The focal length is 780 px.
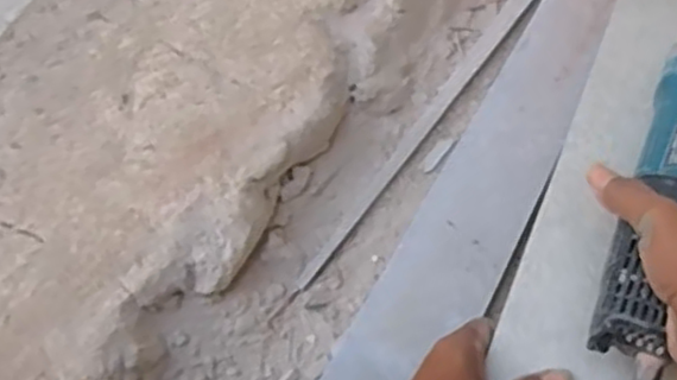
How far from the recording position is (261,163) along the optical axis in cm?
58.9

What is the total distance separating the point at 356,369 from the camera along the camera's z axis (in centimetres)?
58.4

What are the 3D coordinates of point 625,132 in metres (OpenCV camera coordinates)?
(0.204, -0.041, 0.532)

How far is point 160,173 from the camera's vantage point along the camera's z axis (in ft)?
1.98

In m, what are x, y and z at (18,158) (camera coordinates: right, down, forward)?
(-0.237, -0.026, 0.639)

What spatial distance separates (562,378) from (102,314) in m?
0.31

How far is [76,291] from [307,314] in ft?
0.52

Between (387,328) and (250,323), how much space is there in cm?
10.4

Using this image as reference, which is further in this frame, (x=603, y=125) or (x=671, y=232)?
(x=603, y=125)

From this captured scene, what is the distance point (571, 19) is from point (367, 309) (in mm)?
296

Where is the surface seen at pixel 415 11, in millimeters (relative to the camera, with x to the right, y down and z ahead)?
(65, -150, 647)

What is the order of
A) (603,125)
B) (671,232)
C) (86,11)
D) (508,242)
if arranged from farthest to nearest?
(86,11), (508,242), (603,125), (671,232)

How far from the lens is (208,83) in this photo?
0.62 meters

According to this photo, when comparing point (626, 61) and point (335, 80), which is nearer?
point (626, 61)

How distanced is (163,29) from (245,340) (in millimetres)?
254

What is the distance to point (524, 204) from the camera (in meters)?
0.60

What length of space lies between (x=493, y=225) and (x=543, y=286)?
0.325 ft

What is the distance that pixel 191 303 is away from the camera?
607 mm

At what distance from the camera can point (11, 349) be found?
22.77 inches

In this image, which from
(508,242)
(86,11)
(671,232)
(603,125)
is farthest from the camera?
(86,11)

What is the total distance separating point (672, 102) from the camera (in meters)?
0.46

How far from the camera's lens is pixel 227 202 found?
585mm
